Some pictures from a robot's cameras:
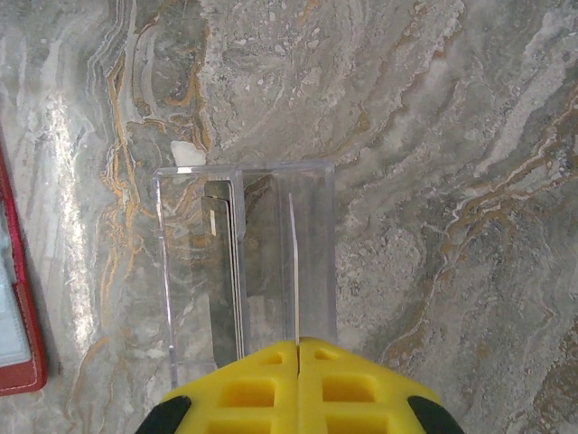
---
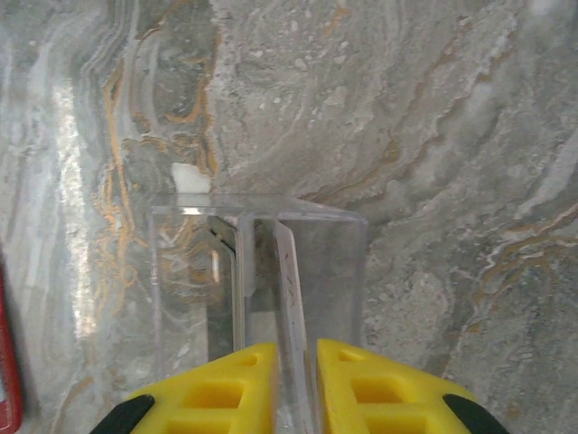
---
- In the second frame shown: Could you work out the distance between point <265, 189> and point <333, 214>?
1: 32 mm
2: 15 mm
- 1
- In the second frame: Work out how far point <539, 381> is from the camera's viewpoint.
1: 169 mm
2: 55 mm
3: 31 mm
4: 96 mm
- 1
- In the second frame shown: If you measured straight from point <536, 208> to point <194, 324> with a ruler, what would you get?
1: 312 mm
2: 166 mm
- 2
